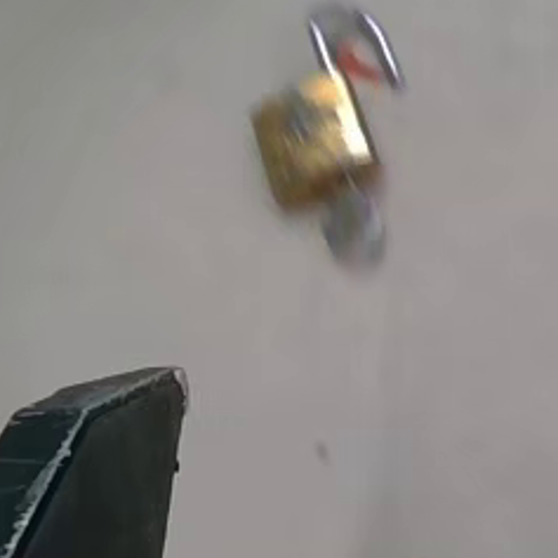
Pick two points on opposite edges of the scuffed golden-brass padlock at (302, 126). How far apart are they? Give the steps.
Real size ≈ 2.7 cm
Edges: (252, 120), (368, 136)
Apparent size = √((368 - 252)² + (136 - 120)²) = 117 px
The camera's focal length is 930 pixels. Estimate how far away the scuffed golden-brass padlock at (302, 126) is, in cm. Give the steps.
Depth = focal length · real size / apparent size = 930 · 2.7 / 117 = 21.5 cm
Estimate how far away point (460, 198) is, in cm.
20.2
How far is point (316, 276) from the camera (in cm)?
19.6
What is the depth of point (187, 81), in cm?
21.5
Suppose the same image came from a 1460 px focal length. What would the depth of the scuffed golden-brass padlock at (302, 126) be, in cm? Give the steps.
Depth = focal length · real size / apparent size = 1460 · 2.7 / 117 = 33.7 cm
